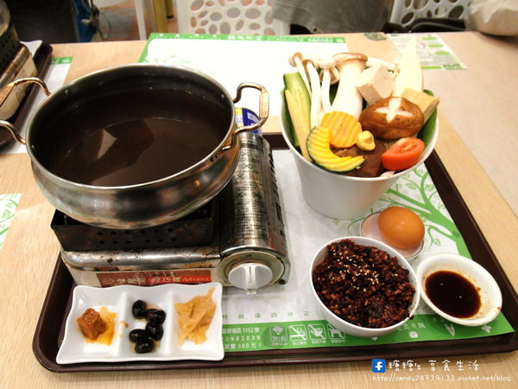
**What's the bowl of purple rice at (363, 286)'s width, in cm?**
11.7

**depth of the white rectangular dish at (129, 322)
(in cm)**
50.5

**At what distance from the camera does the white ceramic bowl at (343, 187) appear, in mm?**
553

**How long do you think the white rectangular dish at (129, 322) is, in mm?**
155

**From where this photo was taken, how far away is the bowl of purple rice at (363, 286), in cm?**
50.8

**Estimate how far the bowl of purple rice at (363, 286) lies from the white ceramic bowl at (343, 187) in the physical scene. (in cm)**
11.2

